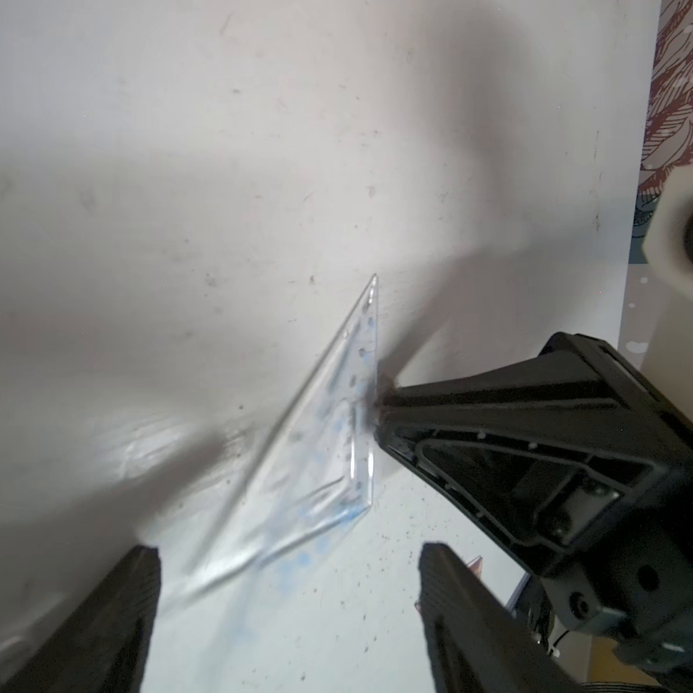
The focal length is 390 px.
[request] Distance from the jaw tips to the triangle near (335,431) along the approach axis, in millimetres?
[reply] The along-axis distance from the fingertips to the triangle near (335,431) works out to 49 mm.
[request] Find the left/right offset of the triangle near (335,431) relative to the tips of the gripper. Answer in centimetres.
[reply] To be in line with the triangle near (335,431), the fingertips should slide 1.6 cm to the right.
